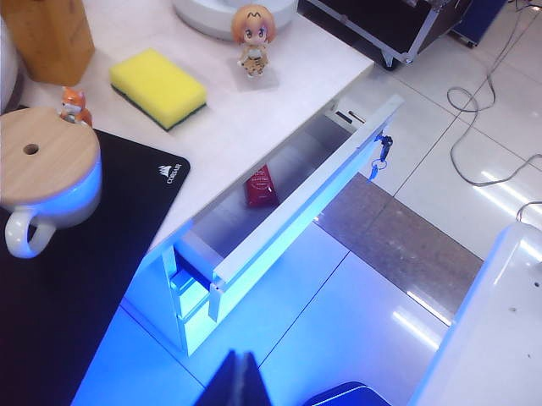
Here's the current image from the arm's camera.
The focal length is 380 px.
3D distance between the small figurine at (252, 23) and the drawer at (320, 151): 22 cm.
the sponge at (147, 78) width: 7 cm.
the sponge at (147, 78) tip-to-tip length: 10 cm.
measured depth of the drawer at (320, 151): 62 cm.
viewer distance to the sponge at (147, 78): 47 cm.
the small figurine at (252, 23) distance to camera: 47 cm.
